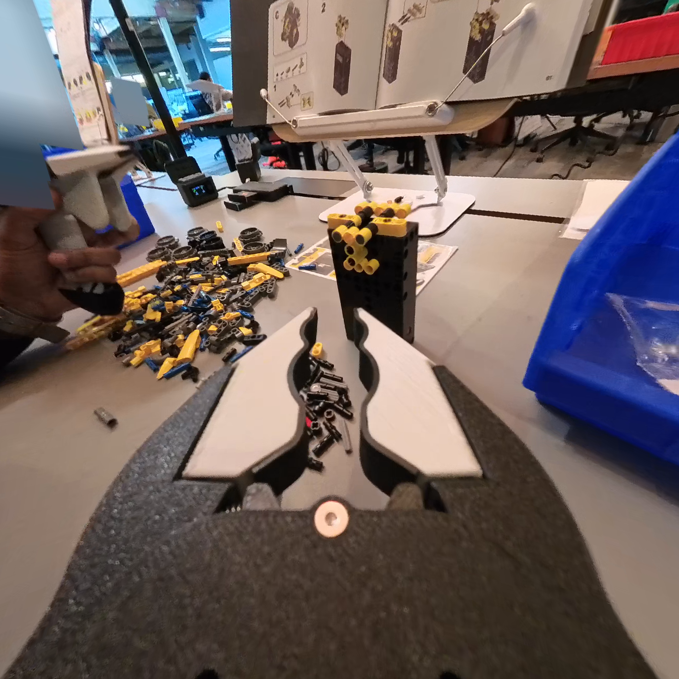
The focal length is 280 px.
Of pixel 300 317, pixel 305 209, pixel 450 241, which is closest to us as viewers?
pixel 300 317

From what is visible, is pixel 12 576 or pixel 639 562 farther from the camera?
pixel 12 576

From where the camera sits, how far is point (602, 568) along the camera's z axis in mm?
128

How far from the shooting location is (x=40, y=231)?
0.269m

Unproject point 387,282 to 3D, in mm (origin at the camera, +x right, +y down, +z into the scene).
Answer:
(33, -39, 194)

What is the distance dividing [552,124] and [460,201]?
4.337 metres

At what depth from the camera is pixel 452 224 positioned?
1.338 feet

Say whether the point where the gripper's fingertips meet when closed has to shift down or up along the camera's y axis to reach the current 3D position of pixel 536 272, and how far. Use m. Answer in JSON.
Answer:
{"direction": "up", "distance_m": 0.055}

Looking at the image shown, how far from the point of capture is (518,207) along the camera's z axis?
41.6 centimetres

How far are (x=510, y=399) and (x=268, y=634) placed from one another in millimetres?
201

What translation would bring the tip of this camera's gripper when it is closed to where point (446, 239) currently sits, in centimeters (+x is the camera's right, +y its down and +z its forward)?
(14.2, -11.9, 22.6)

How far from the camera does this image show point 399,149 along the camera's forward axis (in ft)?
7.472

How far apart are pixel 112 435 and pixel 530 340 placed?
1.123 feet

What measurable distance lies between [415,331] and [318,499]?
159 mm

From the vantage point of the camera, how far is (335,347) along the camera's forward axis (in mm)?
259

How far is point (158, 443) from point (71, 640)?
0.035 m

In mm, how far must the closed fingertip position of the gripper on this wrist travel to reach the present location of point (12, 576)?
237

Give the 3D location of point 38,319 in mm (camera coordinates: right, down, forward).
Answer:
(-315, -21, 298)

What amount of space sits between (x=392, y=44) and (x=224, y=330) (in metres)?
0.340

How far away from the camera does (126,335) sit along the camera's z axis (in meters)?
0.306

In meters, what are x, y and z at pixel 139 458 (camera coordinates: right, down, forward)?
(-0.047, 0.028, 0.067)

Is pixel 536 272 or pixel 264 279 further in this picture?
pixel 264 279

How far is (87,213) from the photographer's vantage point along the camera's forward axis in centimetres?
26.1

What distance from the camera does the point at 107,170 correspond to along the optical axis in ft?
0.880

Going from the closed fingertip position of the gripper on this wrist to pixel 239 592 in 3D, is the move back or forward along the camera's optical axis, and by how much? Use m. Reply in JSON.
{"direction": "back", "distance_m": 0.109}

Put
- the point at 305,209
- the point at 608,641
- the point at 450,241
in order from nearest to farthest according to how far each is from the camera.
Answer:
the point at 608,641, the point at 450,241, the point at 305,209

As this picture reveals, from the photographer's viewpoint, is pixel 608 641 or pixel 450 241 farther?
pixel 450 241
